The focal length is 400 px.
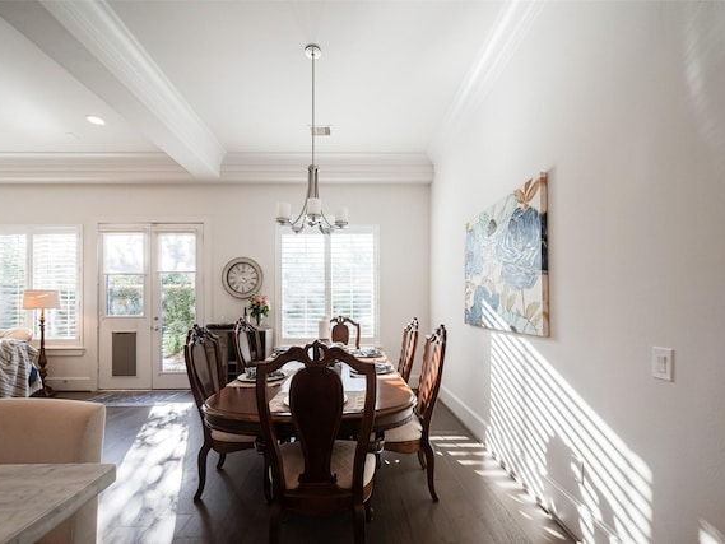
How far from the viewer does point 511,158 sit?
2968mm

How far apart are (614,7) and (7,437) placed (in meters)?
3.03

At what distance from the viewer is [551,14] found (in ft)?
7.93

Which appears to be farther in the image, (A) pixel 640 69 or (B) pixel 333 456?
(B) pixel 333 456

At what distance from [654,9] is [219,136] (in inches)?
169

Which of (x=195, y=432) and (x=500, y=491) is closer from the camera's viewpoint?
(x=500, y=491)

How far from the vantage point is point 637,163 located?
1749mm

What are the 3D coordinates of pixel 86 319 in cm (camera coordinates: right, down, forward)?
(-383, 65, 540)

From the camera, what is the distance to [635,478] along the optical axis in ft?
5.70

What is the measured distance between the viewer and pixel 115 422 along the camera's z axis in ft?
13.3

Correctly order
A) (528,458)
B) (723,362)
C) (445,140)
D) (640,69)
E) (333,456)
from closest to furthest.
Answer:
1. (723,362)
2. (640,69)
3. (333,456)
4. (528,458)
5. (445,140)

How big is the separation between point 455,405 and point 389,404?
8.46 ft

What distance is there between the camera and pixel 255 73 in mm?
3342

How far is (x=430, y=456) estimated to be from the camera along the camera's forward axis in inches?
99.0

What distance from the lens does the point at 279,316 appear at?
553cm

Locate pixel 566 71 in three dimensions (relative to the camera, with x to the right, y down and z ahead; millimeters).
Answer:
(1145, -1127, 2282)

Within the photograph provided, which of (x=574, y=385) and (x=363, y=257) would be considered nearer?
(x=574, y=385)

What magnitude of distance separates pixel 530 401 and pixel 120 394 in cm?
505

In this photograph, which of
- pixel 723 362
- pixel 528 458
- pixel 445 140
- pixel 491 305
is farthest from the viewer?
pixel 445 140

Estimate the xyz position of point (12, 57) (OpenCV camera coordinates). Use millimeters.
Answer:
(-2702, -1648, 2984)

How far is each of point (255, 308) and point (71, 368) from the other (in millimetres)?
2764

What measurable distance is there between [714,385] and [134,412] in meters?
4.95

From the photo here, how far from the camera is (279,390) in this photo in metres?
2.41
